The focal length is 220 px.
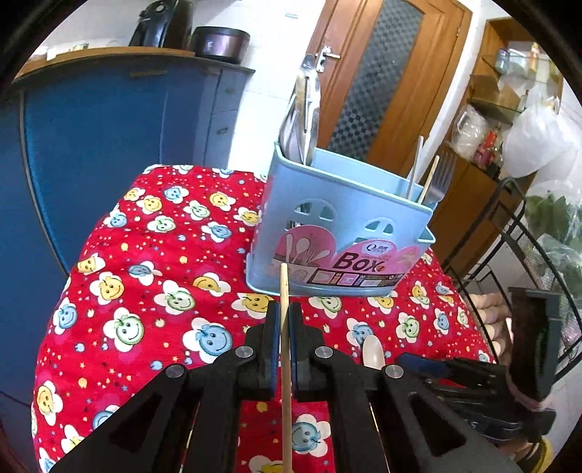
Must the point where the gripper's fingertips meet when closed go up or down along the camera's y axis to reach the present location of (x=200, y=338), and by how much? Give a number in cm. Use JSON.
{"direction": "down", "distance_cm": 3.6}

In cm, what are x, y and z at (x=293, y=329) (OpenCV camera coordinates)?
(0.3, 3.4, 9.3)

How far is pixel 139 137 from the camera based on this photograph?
1.575 ft

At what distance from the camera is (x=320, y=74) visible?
97.2 centimetres

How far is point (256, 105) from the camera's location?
1162 mm

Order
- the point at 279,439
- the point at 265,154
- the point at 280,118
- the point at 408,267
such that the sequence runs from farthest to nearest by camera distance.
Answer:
1. the point at 265,154
2. the point at 280,118
3. the point at 408,267
4. the point at 279,439

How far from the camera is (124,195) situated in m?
0.28

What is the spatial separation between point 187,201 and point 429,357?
38.9 centimetres

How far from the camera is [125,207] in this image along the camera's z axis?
0.26 m

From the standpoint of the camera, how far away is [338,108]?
1.10m

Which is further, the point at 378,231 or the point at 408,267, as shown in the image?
the point at 408,267

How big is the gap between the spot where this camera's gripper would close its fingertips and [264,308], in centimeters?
7.4

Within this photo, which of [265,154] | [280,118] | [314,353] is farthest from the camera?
[265,154]

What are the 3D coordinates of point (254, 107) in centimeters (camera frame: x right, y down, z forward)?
(-19.7, -87.2, 117.1)

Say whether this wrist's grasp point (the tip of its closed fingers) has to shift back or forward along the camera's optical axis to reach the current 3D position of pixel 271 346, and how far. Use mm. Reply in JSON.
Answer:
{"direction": "back", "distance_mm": 48}

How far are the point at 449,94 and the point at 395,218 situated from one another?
4.855 ft

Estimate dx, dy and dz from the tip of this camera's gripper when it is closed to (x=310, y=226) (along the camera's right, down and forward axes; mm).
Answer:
(19, -53, 45)

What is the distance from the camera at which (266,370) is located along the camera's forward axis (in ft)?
0.23

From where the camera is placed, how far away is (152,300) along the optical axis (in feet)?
0.58

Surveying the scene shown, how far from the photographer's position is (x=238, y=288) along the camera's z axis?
0.23 meters

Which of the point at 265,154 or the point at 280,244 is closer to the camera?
the point at 280,244

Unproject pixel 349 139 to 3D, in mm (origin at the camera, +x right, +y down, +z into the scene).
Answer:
(385, -668, 1219)

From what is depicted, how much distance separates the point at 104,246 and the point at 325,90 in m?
1.30

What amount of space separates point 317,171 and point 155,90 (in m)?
0.63

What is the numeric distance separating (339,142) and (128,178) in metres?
1.16
